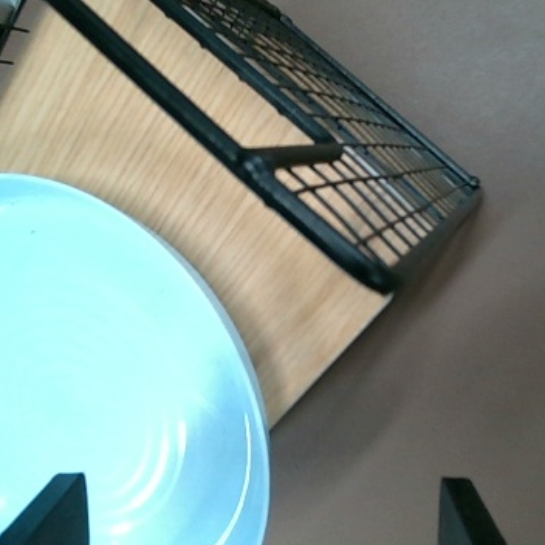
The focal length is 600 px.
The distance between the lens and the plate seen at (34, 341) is nine inches.
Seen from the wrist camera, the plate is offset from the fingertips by four inches to the left.
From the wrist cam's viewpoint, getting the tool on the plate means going up.
